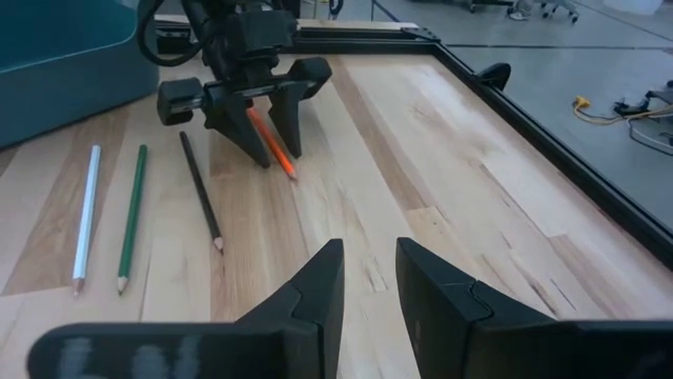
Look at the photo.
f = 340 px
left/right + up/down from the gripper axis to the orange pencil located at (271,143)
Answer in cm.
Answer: Left by 8.5 cm / down by 2.9 cm.
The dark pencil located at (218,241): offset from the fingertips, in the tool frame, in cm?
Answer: Left by 10.9 cm / down by 8.0 cm / forward by 15.0 cm.
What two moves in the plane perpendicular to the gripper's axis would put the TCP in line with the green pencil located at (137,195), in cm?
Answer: Left by 19.1 cm / down by 5.4 cm.
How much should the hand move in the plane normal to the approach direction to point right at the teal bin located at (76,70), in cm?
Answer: Left by 27.3 cm / up by 5.1 cm.
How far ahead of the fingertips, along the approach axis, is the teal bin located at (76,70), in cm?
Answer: 26.3 cm.
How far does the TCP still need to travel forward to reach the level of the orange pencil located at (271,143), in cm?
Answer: 28.2 cm.
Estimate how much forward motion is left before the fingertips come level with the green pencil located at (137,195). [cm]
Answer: 18.7 cm.
